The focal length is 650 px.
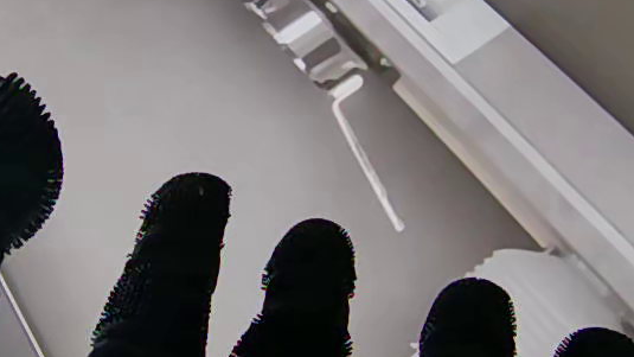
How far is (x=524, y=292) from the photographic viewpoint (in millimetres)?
456

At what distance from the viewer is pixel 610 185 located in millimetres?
474

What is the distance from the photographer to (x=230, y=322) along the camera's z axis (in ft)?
1.515

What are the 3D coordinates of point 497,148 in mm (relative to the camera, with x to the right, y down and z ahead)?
(128, -23, 488)

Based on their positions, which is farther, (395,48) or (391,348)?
(395,48)

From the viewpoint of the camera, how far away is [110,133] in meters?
0.515

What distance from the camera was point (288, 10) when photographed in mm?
538

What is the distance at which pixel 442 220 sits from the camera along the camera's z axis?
18.78 inches

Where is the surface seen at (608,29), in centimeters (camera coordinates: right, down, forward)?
(17.0, -8.9, 39.8)

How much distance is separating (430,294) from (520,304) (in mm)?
57

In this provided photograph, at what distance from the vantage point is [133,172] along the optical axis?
1.652ft

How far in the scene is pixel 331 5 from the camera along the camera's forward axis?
536 millimetres

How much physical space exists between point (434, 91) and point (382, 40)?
59 millimetres

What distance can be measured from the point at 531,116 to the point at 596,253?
0.103 m

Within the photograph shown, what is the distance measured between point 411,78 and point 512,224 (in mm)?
130

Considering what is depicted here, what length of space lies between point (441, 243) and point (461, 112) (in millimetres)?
101

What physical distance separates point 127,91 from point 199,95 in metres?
0.063

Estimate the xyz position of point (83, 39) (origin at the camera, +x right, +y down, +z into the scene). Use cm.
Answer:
(-20.7, -12.2, 54.6)

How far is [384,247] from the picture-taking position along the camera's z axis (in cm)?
47.4
